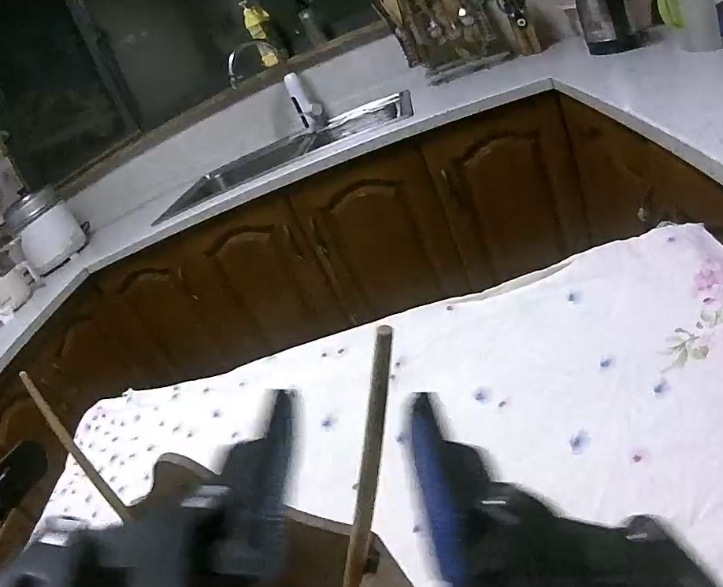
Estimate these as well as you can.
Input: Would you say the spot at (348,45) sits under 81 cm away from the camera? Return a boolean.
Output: false
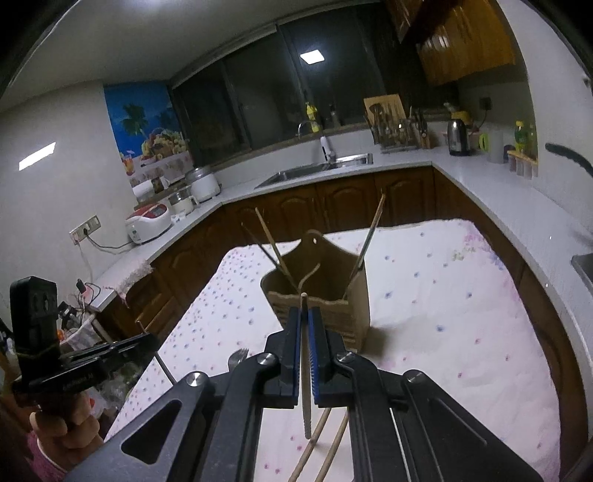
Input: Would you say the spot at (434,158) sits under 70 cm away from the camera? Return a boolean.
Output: false
